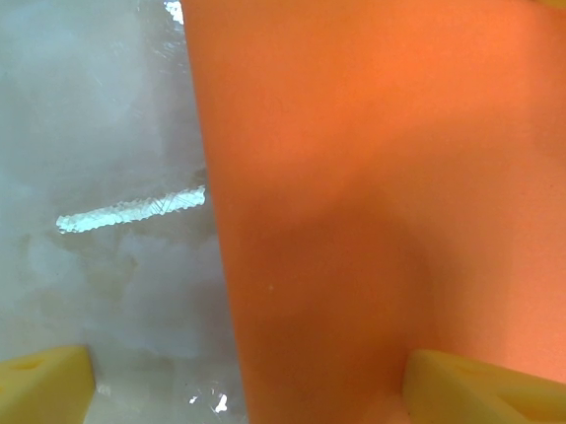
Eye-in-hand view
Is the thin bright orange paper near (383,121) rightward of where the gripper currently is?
yes
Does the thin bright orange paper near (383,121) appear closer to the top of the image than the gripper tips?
yes
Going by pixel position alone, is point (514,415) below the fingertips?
yes
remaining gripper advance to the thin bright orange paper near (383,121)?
about 16 mm
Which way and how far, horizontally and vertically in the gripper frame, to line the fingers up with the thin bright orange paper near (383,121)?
right 29 mm and up 55 mm
